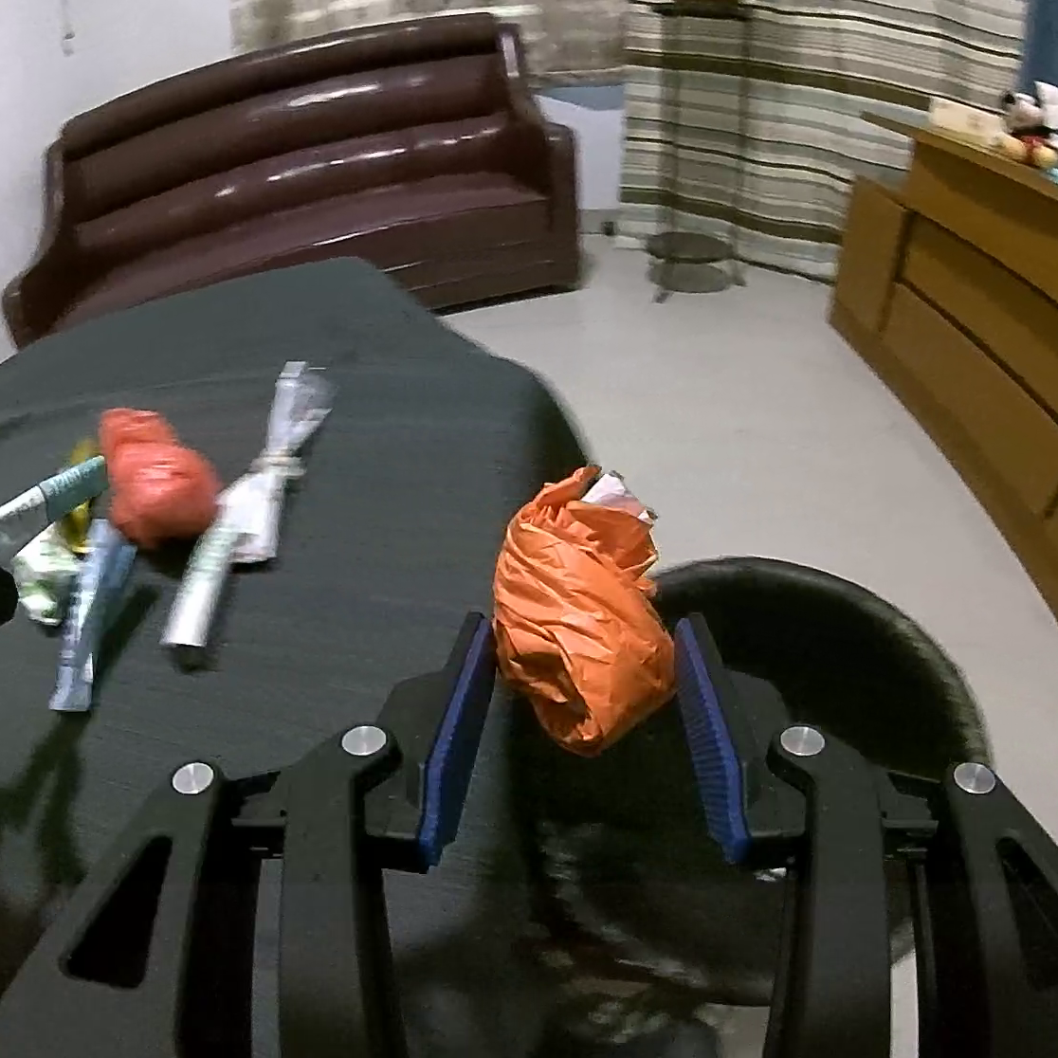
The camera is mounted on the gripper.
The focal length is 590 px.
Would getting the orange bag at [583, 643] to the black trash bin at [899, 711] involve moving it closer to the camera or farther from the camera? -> Farther.
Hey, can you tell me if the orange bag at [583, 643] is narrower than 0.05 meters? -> Yes.
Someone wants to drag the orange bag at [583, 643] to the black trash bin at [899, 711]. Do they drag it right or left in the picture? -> Right.
